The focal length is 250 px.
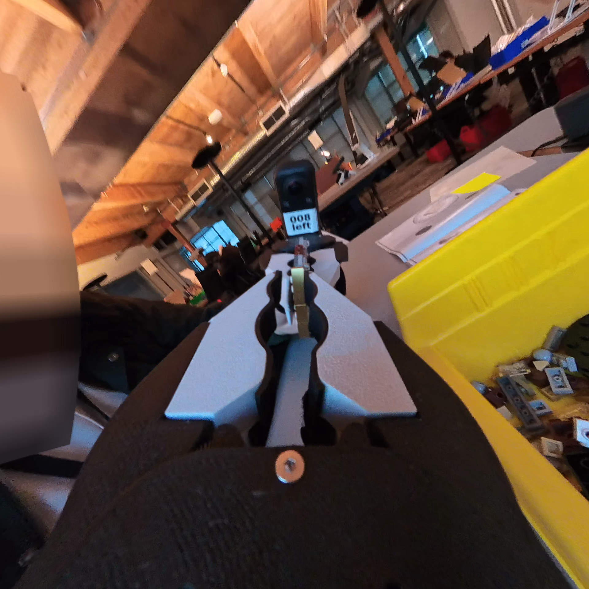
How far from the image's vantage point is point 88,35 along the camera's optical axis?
7.337 ft

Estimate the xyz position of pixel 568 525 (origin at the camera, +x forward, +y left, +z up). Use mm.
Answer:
(79, -87, -73)

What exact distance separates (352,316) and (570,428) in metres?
0.135

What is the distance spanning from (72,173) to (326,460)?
410.8 cm

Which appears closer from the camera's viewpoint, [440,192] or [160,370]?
[160,370]

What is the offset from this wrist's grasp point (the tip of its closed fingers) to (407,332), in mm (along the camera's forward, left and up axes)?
(18, -80, -40)

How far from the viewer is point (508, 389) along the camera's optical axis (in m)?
0.154

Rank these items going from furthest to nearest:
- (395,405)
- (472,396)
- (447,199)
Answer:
(447,199) > (472,396) > (395,405)

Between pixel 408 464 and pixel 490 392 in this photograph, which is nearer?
pixel 408 464

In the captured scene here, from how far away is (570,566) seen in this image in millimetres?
80

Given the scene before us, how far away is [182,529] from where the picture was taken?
0.138 ft

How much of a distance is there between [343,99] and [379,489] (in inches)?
92.44

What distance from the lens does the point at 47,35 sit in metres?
2.256

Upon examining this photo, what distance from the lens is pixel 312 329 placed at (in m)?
0.107

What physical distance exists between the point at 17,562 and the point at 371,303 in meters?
0.447

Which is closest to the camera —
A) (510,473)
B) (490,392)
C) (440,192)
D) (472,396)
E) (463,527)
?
(463,527)

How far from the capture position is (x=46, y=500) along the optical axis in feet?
0.815

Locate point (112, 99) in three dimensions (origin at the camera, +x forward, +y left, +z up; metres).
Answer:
(2.548, 1.881, 2.010)

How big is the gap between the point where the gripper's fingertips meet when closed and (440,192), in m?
0.578

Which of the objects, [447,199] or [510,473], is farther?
[447,199]

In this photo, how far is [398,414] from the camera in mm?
64

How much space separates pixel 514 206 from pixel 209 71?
5570 mm

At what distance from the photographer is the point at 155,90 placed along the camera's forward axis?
8.259ft

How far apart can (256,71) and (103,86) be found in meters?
3.535

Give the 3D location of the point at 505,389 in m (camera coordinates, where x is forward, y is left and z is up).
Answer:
(0.155, -0.133, -0.060)

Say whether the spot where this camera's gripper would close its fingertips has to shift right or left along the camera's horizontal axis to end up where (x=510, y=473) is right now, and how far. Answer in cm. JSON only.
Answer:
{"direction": "right", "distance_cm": 8.6}

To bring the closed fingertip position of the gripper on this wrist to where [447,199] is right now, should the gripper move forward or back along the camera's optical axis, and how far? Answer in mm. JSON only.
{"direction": "forward", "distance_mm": 350}
